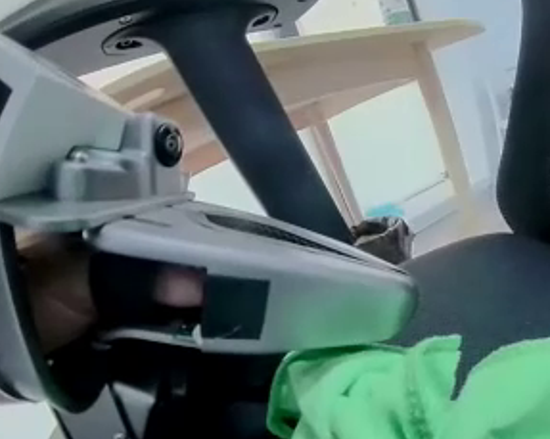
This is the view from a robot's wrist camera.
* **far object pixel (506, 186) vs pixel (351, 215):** Pixel (351, 215)
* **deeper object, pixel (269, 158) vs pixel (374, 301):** Pixel (269, 158)
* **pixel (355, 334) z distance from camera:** 91 millimeters
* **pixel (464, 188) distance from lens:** 653 millimeters
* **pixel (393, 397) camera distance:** 73 millimeters
